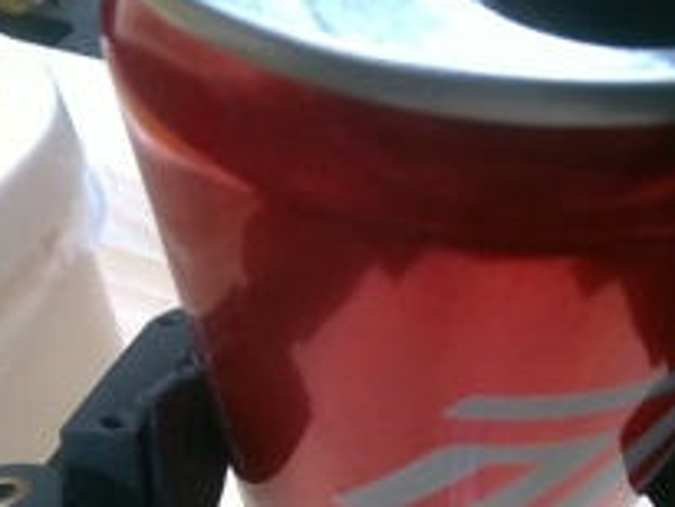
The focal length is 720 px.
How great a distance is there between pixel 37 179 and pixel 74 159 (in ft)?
0.04

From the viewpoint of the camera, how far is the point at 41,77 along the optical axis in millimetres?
129

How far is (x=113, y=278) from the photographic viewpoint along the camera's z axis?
0.962 feet

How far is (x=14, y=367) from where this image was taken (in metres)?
0.13

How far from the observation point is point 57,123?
125 mm

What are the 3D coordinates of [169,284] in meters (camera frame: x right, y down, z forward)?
(-0.067, 0.013, 0.290)

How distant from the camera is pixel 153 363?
82 mm

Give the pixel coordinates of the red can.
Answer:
(492,330)

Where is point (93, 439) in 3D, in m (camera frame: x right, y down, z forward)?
(-0.023, 0.018, 0.068)

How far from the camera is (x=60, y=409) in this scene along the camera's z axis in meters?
0.15

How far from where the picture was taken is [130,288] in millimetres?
289

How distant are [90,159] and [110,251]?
0.06 meters

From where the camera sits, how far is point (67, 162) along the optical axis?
12.8cm
